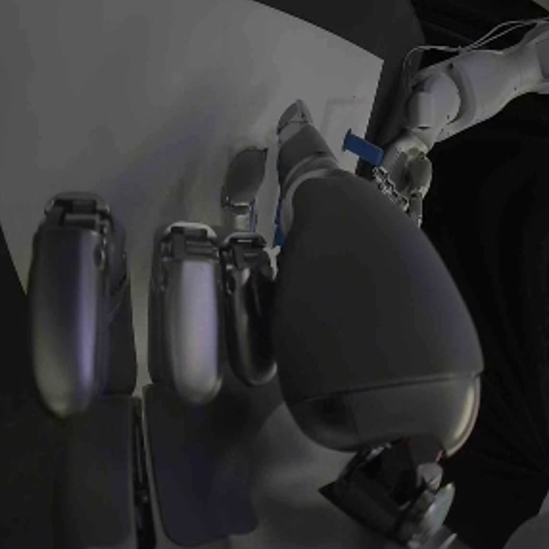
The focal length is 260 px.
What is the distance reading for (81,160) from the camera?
3.11 inches

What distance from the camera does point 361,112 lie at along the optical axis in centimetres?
29.5

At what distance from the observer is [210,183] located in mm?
143

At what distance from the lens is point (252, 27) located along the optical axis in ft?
0.37

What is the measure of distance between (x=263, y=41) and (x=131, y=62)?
81 mm

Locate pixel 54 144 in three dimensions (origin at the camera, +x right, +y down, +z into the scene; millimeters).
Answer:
(-80, -32, 68)

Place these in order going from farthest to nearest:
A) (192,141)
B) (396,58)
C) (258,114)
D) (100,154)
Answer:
(396,58)
(258,114)
(192,141)
(100,154)

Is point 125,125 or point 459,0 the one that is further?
point 459,0

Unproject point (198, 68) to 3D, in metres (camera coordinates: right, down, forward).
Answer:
(-0.036, -0.075, 0.101)

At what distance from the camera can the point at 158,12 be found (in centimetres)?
7.3

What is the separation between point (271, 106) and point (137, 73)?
9.6 centimetres

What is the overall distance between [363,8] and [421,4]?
4.266 feet

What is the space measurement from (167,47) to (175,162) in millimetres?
45

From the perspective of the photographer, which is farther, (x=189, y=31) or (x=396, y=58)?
(x=396, y=58)

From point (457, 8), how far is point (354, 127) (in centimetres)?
127.9

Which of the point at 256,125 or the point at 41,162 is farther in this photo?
the point at 256,125

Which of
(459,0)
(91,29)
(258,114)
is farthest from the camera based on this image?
(459,0)

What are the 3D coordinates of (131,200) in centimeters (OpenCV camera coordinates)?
(-6.6, -2.5, 10.7)

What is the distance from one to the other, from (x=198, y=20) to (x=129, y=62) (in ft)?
0.12

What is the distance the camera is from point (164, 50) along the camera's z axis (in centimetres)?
8.4

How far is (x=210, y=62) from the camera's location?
4.09 inches

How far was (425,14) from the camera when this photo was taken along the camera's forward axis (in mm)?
896

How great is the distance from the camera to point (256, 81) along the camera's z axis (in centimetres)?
13.3
